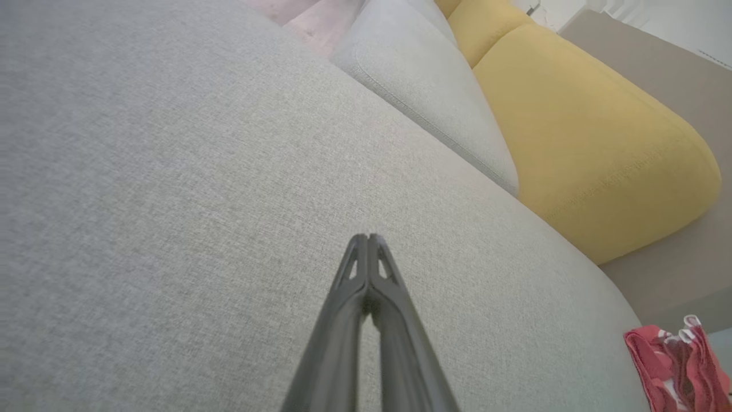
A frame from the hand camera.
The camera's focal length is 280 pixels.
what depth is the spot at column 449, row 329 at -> 0.222 m
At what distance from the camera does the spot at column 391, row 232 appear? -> 0.240 m
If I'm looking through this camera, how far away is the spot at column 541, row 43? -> 1.062 m
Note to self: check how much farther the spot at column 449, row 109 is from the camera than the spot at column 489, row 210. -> 0.271 m
